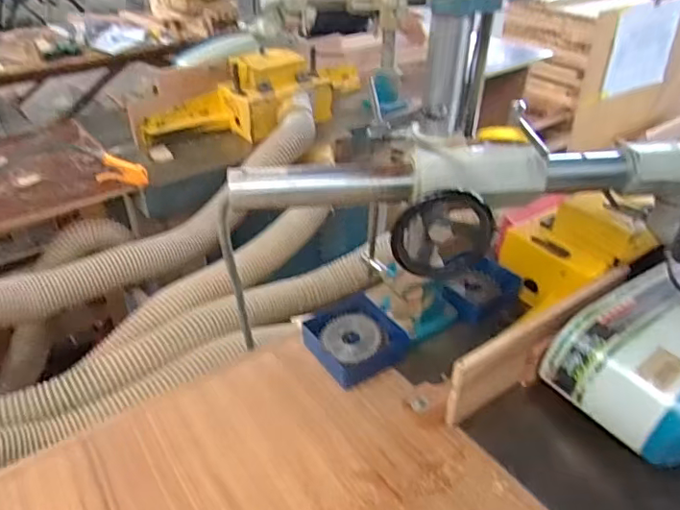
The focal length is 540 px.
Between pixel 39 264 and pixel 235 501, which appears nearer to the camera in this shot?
pixel 235 501

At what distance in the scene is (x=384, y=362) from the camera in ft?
3.355

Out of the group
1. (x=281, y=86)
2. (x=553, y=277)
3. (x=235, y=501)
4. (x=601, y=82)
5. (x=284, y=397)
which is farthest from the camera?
(x=281, y=86)

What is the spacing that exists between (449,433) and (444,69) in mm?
588

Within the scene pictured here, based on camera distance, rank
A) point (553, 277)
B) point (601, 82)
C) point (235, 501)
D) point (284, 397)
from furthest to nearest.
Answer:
point (601, 82)
point (553, 277)
point (284, 397)
point (235, 501)

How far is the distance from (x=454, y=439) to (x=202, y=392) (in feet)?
1.470

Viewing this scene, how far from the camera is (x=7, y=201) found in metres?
1.540

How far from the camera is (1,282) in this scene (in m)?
1.454

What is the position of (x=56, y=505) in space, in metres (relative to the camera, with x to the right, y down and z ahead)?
(-0.416, 0.368, 0.779)

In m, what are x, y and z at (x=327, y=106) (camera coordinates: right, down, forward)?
(-0.052, -0.585, 2.110)

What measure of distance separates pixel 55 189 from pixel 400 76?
1.317 m

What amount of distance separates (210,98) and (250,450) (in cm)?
140.7

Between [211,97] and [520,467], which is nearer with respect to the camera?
[520,467]

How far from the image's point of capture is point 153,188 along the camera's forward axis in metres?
1.655

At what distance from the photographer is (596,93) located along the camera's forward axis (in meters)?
1.422

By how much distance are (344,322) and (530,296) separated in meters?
0.444

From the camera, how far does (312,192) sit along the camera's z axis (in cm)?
85.7

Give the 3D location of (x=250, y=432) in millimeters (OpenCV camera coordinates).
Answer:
(-151, 298, 895)

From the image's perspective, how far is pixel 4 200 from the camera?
1544 millimetres

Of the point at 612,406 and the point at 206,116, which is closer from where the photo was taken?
the point at 612,406

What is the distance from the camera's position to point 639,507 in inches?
32.78

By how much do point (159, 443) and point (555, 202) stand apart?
3.185ft

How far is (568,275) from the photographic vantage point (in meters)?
1.099
